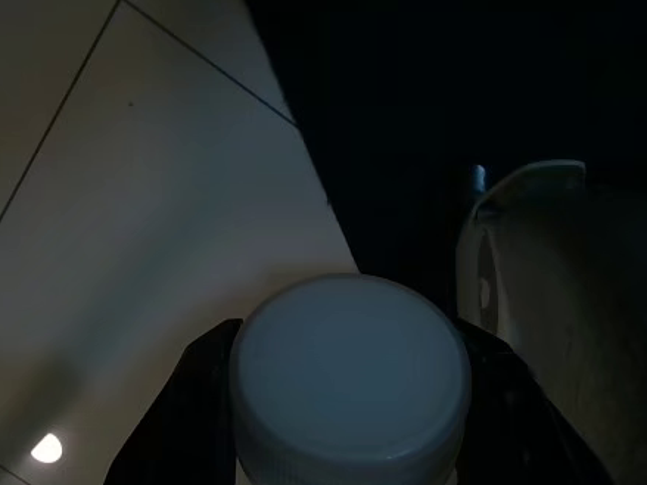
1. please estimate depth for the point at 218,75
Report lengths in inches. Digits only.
23.5
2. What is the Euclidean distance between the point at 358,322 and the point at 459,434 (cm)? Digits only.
2.2
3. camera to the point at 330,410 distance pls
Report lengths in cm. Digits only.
8.0
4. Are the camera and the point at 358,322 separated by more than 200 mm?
Nope
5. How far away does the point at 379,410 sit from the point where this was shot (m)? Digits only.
0.080
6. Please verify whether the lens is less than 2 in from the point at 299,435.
Nope
